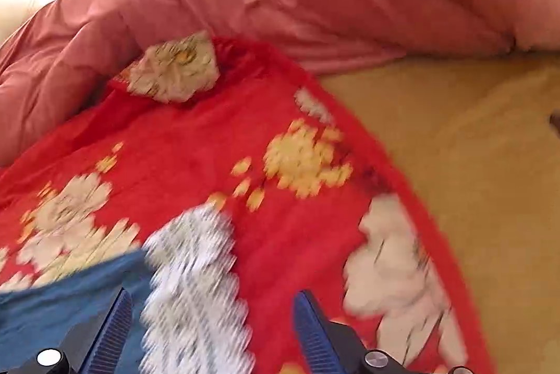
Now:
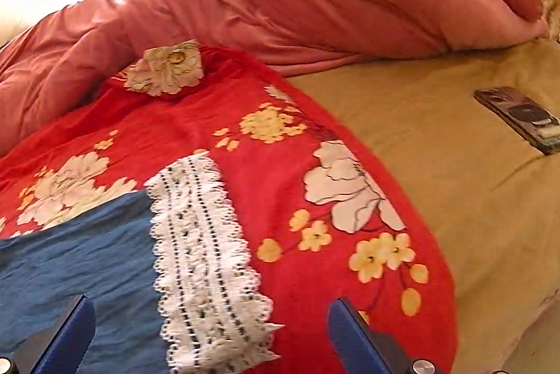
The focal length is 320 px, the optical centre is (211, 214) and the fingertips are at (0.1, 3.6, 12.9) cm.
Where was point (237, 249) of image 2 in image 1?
[236, 373]
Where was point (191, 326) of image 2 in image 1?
out of view
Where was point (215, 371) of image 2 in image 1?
out of view
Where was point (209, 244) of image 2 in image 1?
[204, 358]
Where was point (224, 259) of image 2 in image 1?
out of view
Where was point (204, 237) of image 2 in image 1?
[199, 345]
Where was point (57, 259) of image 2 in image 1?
[50, 333]
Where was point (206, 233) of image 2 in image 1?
[201, 339]
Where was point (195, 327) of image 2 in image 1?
out of view
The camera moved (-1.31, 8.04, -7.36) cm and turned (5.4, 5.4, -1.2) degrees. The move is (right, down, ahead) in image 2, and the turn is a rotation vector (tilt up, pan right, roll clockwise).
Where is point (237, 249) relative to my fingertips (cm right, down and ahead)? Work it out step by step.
Same point in image 1: (236, 373)
Lens distortion: too large to triangulate
Estimated depth ≈ 19.8 cm
Right of the camera = (x - centre x) × depth / focal length = (237 - 211) × 19.8 / 320 = 1.6 cm
Down from the camera = (y - centre y) × depth / focal length = (249 - 214) × 19.8 / 320 = 2.2 cm
From the fingertips = (right, down, depth) - fingertips = (1.6, 2.2, 19.8) - (0.1, 3.6, 12.9) = (1.5, -1.4, 6.9) cm
Is that point where the fingertips would close? no
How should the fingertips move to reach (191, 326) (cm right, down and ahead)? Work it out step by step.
Same point in image 1: out of view, so can't triangulate
Estimated depth ≈ 17.5 cm
Right of the camera ≈ -1.1 cm
Down from the camera ≈ 6.4 cm
From the fingertips = (right, down, depth) - fingertips = (-1.1, 6.4, 17.5) - (0.1, 3.6, 12.9) = (-1.2, 2.8, 4.6) cm
Is that point where the fingertips would close? no
